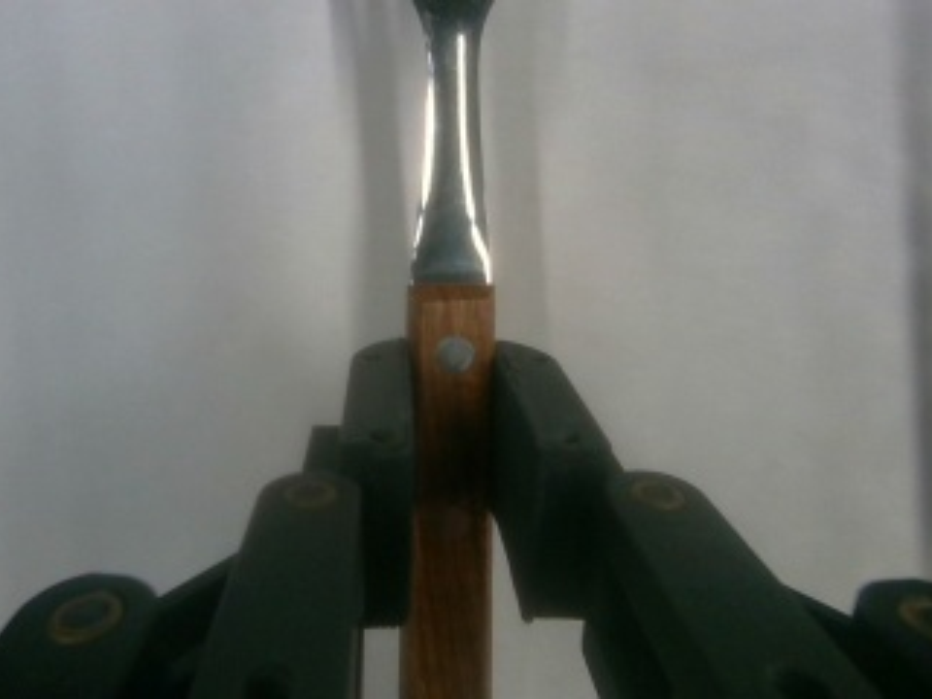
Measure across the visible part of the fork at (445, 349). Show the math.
Actual span ≈ 1.2 cm
Edge pixels: (411, 349), (493, 349)
Span in the image = 493 − 411 = 82 px
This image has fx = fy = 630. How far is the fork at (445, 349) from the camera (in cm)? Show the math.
Distance from the camera = focal length × actual span / span in the image = 630 × 1.2 / 82 = 9.2 cm
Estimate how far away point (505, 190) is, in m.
0.13
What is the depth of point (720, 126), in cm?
13.0
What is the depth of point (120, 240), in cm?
12.6
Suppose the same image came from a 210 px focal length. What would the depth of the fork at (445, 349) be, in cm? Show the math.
Distance from the camera = focal length × actual span / span in the image = 210 × 1.2 / 82 = 3.1 cm
